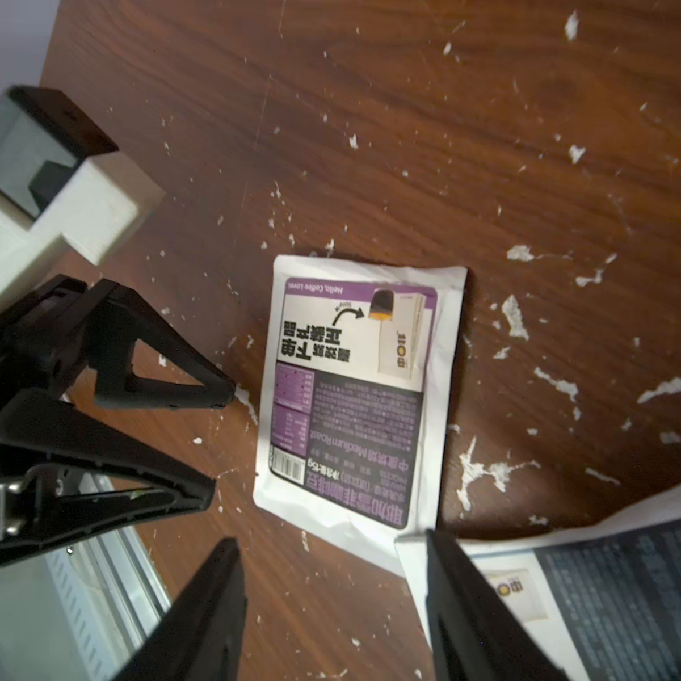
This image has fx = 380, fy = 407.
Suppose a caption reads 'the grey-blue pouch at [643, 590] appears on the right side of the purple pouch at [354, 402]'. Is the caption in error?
No

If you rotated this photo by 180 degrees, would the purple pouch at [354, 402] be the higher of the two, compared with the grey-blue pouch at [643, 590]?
No

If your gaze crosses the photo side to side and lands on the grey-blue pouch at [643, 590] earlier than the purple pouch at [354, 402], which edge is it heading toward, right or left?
Left

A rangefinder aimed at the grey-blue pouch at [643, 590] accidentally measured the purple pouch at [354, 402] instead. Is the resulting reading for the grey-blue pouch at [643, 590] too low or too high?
Too high

